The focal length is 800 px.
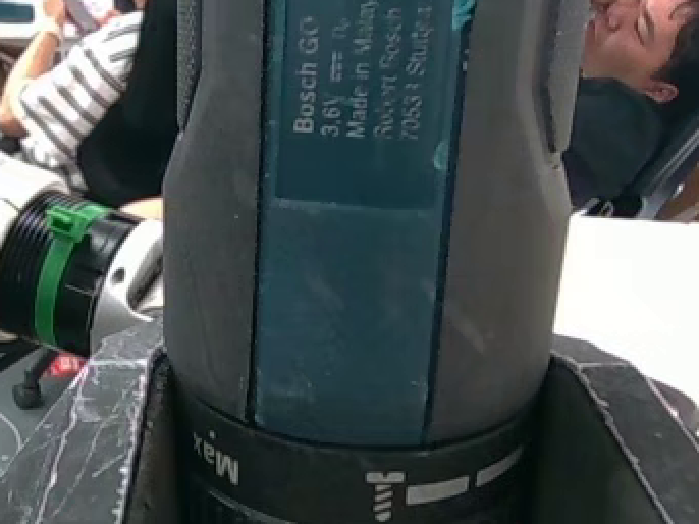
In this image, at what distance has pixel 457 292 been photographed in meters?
0.066

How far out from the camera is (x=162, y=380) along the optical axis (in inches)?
2.87

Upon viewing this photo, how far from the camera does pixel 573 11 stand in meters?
0.065

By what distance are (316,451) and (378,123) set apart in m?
0.028

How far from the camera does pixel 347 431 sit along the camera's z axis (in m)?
0.068

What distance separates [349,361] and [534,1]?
3.2cm

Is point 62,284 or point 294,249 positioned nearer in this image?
point 294,249

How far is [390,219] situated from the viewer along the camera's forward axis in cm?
6.3

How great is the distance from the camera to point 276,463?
7.0cm

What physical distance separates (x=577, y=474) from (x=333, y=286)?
29 millimetres

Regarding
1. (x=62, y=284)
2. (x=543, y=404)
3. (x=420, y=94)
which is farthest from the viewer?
(x=62, y=284)

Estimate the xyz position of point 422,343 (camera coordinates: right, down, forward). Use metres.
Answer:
(0.006, 0.007, 0.066)

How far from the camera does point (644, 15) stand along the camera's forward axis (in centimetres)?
122.9

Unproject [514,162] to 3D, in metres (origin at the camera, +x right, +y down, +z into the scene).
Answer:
(0.013, -0.008, 0.064)

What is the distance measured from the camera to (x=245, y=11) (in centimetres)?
6.0

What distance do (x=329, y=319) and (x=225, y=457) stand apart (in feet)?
0.058

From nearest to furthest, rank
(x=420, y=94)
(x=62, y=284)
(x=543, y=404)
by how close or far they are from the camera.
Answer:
(x=420, y=94)
(x=543, y=404)
(x=62, y=284)

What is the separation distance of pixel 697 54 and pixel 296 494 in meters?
1.318

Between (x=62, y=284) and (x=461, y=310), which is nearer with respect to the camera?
(x=461, y=310)

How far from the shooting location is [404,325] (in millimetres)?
65

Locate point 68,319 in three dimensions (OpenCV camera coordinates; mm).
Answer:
(-93, 19, 261)
